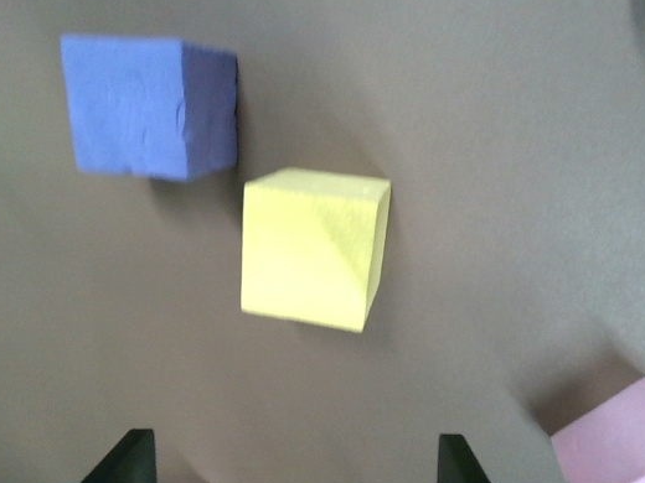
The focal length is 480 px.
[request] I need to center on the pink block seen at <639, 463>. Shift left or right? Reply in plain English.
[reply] For alignment with the pink block seen at <639, 463>, the direction of travel is right.
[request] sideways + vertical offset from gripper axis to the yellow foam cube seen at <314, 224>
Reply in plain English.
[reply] In the gripper's own frame, pointing the fingers straight at the yellow foam cube seen at <314, 224> calls for a shift of 5 millimetres to the right and 80 millimetres up.
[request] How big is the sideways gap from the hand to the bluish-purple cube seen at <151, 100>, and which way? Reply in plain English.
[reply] The side-to-side move that centers the gripper on the bluish-purple cube seen at <151, 100> is 66 millimetres to the left.
